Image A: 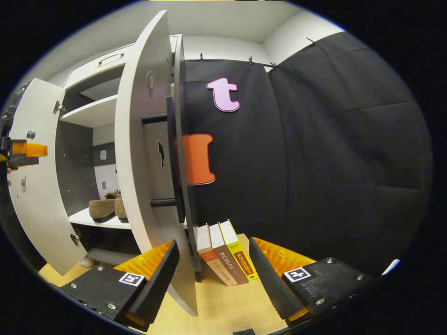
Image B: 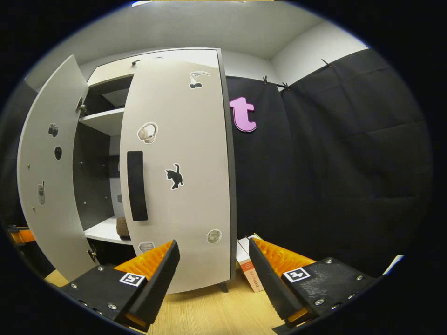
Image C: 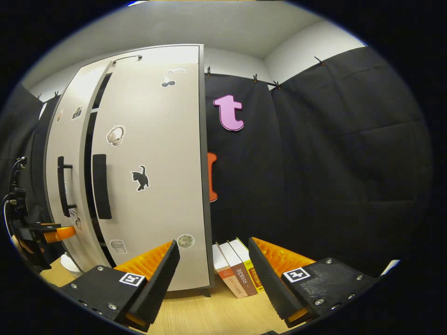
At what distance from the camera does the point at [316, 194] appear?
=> 83.2 cm
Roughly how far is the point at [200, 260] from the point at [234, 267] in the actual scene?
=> 10.6 cm
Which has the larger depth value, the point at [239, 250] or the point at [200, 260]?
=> The point at [239, 250]
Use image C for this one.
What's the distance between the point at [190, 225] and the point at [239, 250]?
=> 23.2 cm
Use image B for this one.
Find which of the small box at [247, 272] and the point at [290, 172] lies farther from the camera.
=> The point at [290, 172]
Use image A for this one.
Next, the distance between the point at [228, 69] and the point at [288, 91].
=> 49.5 cm
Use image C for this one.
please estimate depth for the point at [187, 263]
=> 31.8 cm
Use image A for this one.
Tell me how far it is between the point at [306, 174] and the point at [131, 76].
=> 100.6 cm
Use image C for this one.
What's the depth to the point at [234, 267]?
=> 34.5 cm
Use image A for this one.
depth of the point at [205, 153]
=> 85.9 cm
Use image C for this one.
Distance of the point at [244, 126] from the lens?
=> 98.4 cm
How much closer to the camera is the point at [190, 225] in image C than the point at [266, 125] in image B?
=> 68.9 cm
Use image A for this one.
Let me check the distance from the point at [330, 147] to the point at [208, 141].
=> 74.0 cm
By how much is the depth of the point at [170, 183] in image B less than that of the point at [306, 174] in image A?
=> 55.2 cm
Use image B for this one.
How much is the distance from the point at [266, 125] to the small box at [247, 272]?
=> 101.0 cm
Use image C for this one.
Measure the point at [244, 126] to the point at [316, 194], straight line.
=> 70.9 cm
